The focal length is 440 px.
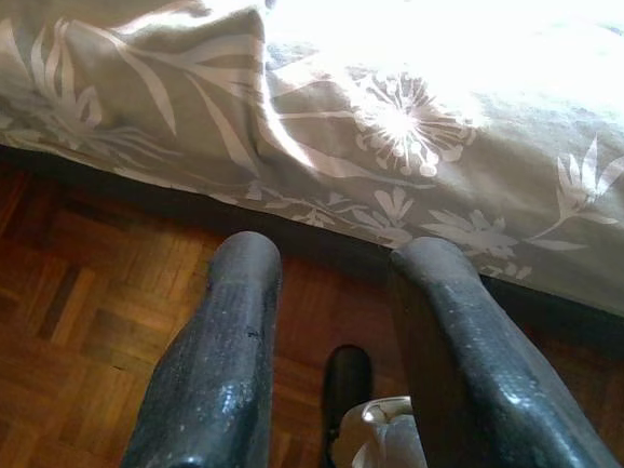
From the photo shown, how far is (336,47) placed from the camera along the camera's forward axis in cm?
28.6

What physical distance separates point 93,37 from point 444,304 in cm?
31.8

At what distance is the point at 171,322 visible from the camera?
685 millimetres

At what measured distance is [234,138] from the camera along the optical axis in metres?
0.313

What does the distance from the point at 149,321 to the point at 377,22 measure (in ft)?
1.898

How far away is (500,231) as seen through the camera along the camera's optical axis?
0.325 metres

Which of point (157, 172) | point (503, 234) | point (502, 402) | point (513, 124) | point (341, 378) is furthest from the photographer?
point (341, 378)

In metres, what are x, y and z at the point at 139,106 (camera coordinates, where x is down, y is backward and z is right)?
(-0.093, -0.313, -0.126)

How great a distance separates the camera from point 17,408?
66.8cm

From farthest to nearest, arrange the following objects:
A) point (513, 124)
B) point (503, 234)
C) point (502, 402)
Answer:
point (503, 234) → point (513, 124) → point (502, 402)

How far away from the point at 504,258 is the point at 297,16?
24.5cm

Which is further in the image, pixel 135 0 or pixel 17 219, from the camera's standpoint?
pixel 17 219

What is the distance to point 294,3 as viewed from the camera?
0.942 ft

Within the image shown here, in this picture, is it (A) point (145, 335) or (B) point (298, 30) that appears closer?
(B) point (298, 30)

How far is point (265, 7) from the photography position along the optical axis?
27.8 cm

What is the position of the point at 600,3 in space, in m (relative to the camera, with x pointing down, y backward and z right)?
(-0.154, -0.294, 0.193)

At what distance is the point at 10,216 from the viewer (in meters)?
0.737

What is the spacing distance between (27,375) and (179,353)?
788 mm

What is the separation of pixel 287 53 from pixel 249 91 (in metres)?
0.035

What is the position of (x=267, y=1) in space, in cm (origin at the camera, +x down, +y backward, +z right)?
(-15.2, -28.3, -3.0)

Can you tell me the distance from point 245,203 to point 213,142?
114mm

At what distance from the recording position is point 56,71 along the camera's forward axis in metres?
0.312

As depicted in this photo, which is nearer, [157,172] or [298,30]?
[298,30]
